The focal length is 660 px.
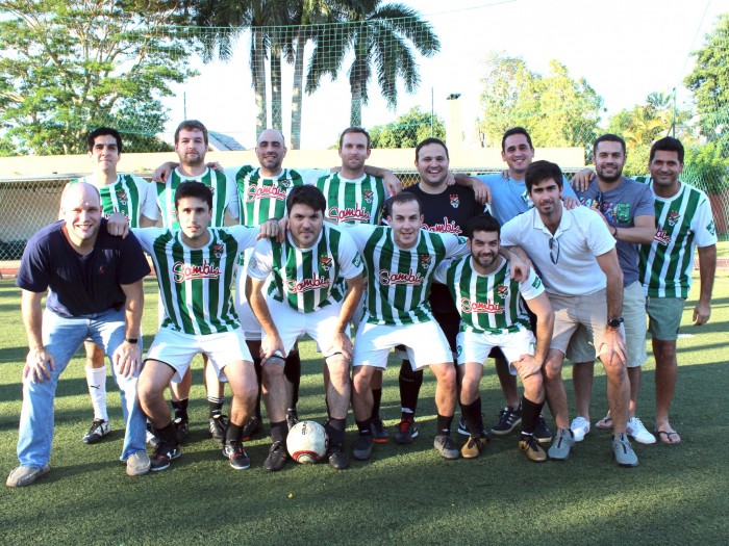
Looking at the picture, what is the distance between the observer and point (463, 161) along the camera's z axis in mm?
23875

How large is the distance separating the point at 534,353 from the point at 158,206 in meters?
3.02

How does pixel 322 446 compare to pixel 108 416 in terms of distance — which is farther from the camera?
pixel 108 416

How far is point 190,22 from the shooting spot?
24.5 metres

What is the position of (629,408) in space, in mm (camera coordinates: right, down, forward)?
(1775, 907, 4418)

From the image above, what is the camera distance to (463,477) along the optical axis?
3826mm

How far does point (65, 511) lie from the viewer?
3426 millimetres

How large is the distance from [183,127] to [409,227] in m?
1.87

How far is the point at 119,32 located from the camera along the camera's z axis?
25.5m

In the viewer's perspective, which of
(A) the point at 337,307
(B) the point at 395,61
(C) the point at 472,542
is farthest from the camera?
(B) the point at 395,61

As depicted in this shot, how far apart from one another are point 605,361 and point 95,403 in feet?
11.4

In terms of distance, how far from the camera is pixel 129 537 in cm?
312

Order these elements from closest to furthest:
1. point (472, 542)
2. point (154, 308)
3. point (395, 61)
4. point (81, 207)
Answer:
point (472, 542) < point (81, 207) < point (154, 308) < point (395, 61)

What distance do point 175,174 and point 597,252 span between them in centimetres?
310

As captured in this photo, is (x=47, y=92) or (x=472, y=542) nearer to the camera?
(x=472, y=542)

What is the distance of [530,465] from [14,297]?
38.0 ft

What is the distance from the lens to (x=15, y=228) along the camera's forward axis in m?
21.7

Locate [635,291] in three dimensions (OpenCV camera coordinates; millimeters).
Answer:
(1857, 128, 4516)

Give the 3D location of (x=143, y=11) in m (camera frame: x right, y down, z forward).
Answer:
(-8.54, -10.09, 25.45)

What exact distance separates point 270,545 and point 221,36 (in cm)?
2113

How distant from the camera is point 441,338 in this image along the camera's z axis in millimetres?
4375

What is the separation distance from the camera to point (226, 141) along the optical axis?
38.5m
